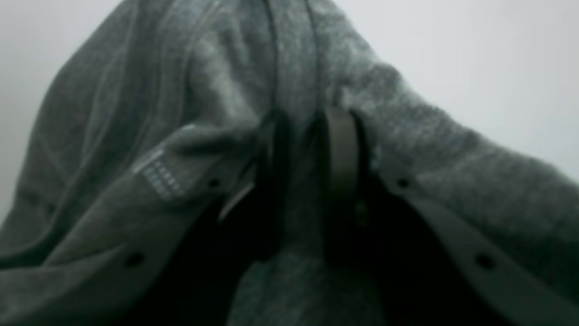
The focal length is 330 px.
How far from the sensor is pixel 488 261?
60 mm

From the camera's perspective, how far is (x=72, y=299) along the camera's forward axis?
5.6cm

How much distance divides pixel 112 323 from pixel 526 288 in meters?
0.066

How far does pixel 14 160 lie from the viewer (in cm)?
16.3

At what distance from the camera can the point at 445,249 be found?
0.201 ft

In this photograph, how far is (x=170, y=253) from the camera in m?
0.064

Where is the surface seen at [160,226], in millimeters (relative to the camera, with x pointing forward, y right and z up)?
(72, -27, -13)

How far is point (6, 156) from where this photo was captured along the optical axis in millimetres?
166

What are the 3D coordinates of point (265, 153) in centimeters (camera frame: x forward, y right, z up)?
(8.9, -0.6, 0.3)

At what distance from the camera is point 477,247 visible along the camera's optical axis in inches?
2.44

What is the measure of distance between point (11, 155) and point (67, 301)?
0.481 ft

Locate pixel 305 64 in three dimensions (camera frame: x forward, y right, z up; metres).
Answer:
(0.110, 0.006, 0.033)

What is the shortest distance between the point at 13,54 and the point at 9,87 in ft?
0.055

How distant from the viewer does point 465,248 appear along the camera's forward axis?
0.062 meters

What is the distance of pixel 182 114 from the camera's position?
0.121m
